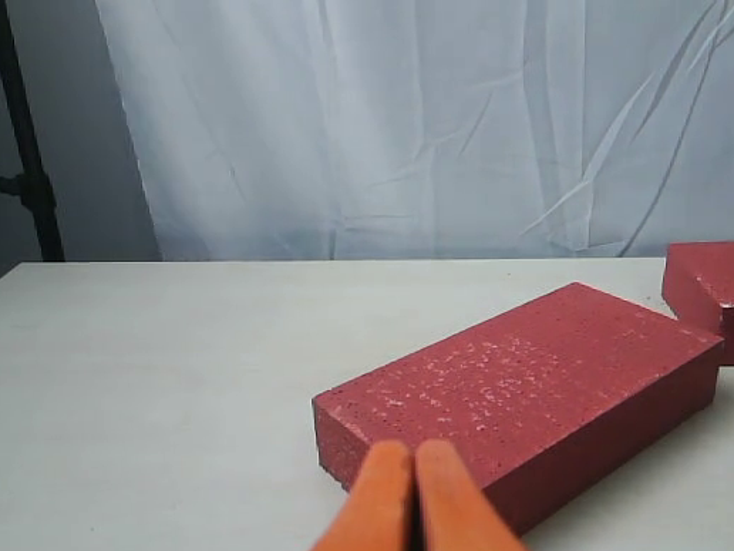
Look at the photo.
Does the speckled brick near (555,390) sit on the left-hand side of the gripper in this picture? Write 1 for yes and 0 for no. 0
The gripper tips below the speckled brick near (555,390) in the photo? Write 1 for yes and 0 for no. 1
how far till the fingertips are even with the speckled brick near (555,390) 26.0 centimetres
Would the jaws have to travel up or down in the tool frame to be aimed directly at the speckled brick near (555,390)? down
